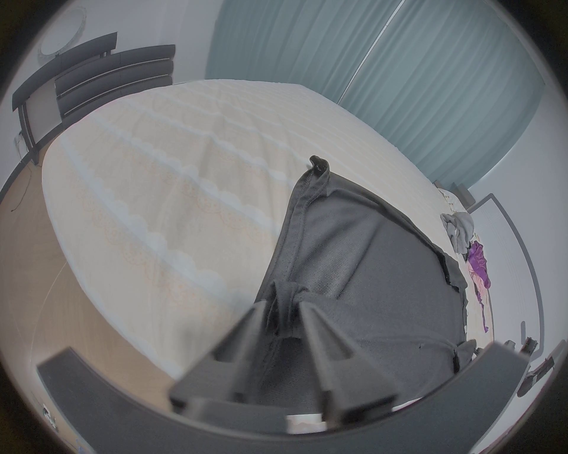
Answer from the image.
| closer to viewer the spot at <376, 146> vs the spot at <268, 189> | The spot at <268, 189> |
| camera-to-spot at <184, 335> distance | 0.083 meters |
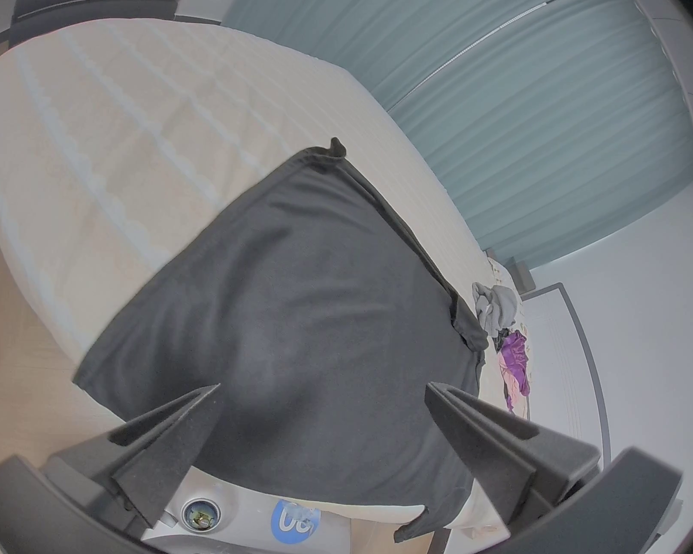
| closer to viewer the spot at <439, 397> vs the spot at <232, 171> | The spot at <439, 397> |
| camera-to-spot at <266, 218> distance | 0.206 meters |
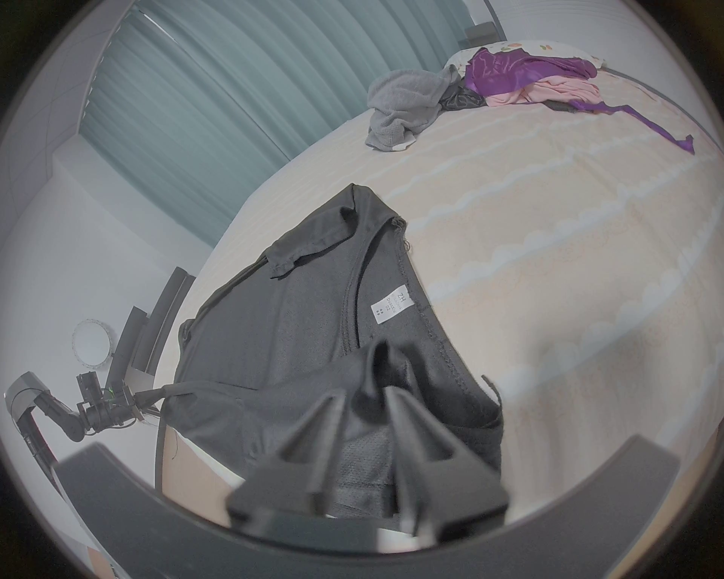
| closer to viewer the spot at <489, 238> vs the spot at <313, 286> | The spot at <489, 238> |
| camera-to-spot at <462, 337> distance | 0.112 meters |
